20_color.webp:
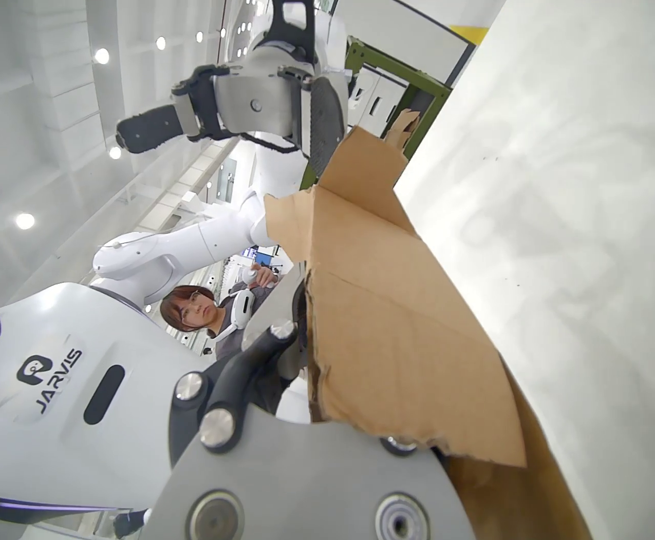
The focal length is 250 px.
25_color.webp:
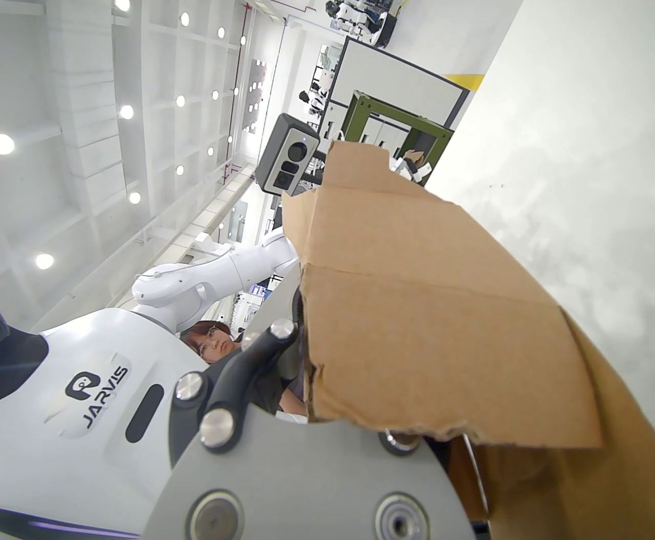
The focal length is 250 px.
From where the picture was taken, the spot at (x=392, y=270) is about 7.5 centimetres away.
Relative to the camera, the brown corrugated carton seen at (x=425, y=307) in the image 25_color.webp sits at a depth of 6.7 centimetres.
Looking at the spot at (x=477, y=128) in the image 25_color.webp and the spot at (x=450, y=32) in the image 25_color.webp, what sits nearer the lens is the spot at (x=477, y=128) in the image 25_color.webp.
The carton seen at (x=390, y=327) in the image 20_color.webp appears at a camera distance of 7.5 centimetres.
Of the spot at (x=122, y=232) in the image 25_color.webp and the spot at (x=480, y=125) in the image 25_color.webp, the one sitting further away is the spot at (x=122, y=232) in the image 25_color.webp.
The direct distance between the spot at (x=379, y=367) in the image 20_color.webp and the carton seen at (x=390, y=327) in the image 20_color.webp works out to 1.4 centimetres.
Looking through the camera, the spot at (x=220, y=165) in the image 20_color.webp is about 639.3 centimetres away.
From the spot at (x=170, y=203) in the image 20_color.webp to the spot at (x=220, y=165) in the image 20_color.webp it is 173.3 centimetres.
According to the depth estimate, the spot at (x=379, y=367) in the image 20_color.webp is 6.5 centimetres from the camera.
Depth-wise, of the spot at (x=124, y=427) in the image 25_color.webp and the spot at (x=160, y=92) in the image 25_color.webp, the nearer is the spot at (x=124, y=427) in the image 25_color.webp.
